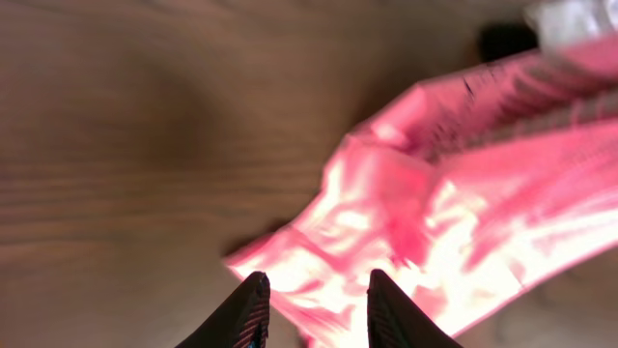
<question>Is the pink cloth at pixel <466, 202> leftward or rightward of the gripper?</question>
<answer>right</answer>
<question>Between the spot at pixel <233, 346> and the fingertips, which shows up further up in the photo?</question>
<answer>The fingertips.</answer>
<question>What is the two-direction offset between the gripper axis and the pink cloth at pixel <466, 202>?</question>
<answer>0.124 metres to the right and 0.057 metres down.</answer>
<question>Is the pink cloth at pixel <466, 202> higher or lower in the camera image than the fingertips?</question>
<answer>Higher.</answer>
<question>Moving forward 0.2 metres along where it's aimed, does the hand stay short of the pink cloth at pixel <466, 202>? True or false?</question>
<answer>False.</answer>
